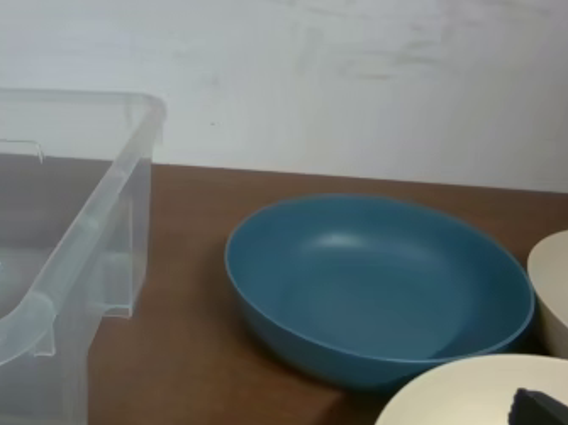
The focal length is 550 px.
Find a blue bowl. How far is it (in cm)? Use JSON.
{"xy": [384, 293], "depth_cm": 41.6}
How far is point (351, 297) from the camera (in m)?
0.413
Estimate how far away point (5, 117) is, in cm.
40.4
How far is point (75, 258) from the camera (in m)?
0.212
